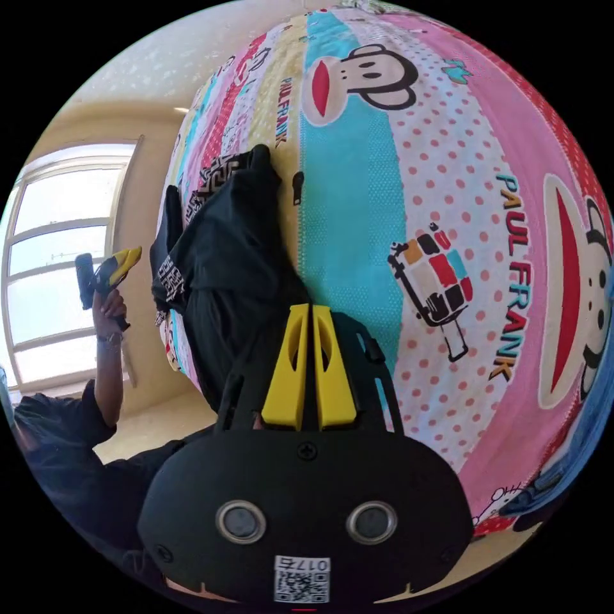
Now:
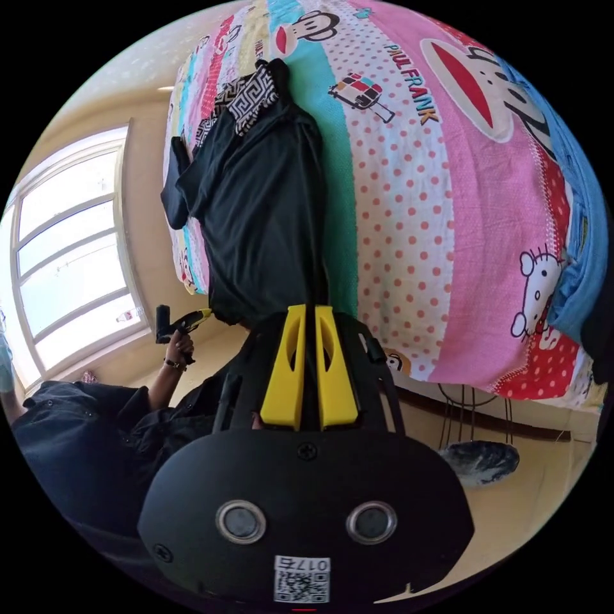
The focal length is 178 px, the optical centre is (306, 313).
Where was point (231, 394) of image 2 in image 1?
on the gripper
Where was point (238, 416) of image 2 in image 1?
on the gripper
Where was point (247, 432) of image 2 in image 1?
on the gripper
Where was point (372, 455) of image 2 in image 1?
on the gripper
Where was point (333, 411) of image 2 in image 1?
on the gripper
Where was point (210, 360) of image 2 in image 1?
[188, 416]
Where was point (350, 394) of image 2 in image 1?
on the gripper
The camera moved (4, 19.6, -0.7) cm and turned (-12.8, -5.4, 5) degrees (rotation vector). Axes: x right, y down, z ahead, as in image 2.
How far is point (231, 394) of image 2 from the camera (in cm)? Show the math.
Match in image 1: it moves with the camera, so can't triangulate
Depth ≈ 6.7 cm
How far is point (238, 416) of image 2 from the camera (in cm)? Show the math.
Match in image 1: it moves with the camera, so can't triangulate
Depth ≈ 5.8 cm
